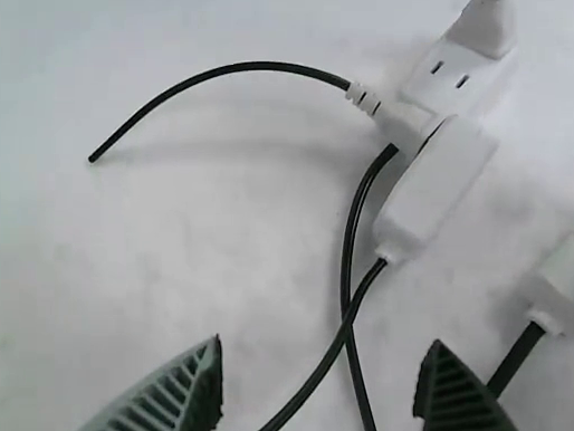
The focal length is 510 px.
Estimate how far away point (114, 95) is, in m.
0.21
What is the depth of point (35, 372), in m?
0.18
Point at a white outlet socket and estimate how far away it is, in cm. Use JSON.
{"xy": [453, 79], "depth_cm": 17.6}
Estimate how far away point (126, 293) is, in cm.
18.3
